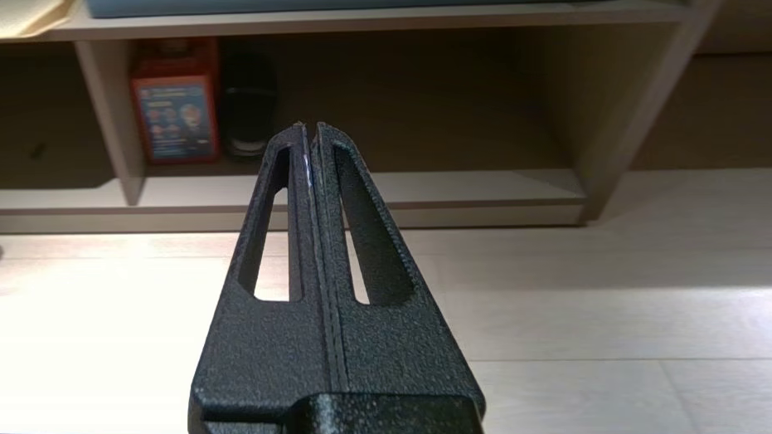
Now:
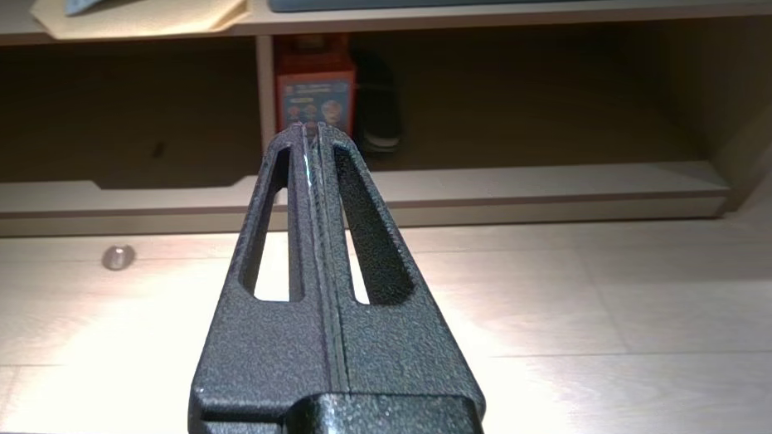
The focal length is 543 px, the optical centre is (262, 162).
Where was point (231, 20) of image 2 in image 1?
[46, 26]
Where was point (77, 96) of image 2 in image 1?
out of view
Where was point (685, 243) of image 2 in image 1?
[542, 251]
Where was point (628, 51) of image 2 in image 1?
[518, 58]
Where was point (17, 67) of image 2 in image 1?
out of view
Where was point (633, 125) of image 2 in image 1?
[507, 132]
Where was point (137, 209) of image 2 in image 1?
[2, 209]
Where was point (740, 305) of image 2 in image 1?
[581, 314]
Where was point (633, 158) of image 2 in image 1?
[498, 165]
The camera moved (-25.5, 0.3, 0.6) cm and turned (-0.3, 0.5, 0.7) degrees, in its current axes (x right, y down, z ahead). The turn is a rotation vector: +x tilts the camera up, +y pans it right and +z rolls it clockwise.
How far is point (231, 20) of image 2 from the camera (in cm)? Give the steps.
Same point in image 1: (46, 26)
Lens distortion: small
With the camera's turn undone = (46, 26) rotated by (0.3, -0.5, -0.7) degrees = (39, 25)
Disparity in x = 39 - 231 = -192 px
Pixels from centre = 39 - 262 = -223 px
Depth = (focal length * move right - pixels from centre * move ahead) / disparity = (543 * (-25.5) - (-223) * 0.6) / (-192) = (-13846.5 - (-133.8)) / (-192) = -13712.7 / (-192) = 71.4 cm
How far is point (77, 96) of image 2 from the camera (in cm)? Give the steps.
Same point in image 1: out of view, so can't triangulate
Depth by eye ~ 119.4 cm
